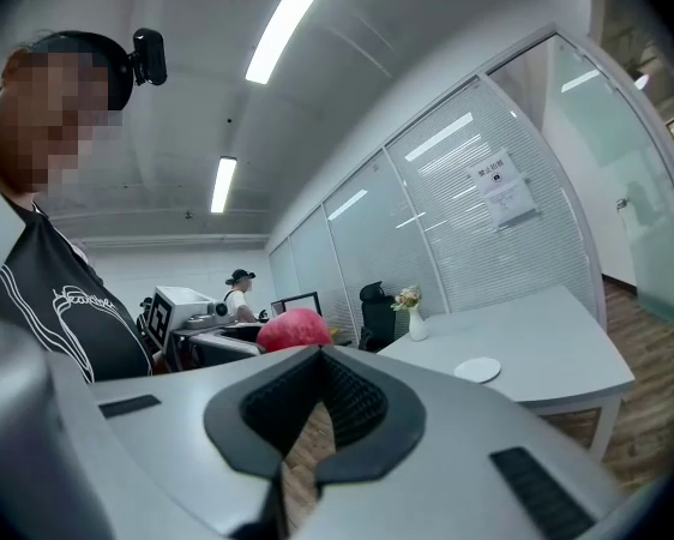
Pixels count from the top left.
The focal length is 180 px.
Please tell me the depth of the surface at (380, 342) as seen from the camera.
(A) 5.2 feet
(B) 8.3 feet
(C) 13.2 feet
A
Is the separation between the plate at (476, 369) and the camera under 0.8 feet?
(A) No
(B) Yes
A
How far is the apple at (293, 330) away from the surface at (407, 142)?
(A) 4.3 feet
(B) 2.1 feet
(C) 3.0 feet
(D) 6.2 feet
D
Is the surface at (405, 126) farther from the camera than the apple at (293, 330), or is it the other way around?
(A) the apple at (293, 330)
(B) the surface at (405, 126)
B
the camera and the surface at (407, 142) more than 8 feet apart?
(A) Yes
(B) No
B
The surface at (437, 219) is it farther from camera than the surface at (239, 183)?
(A) Yes
(B) No
B
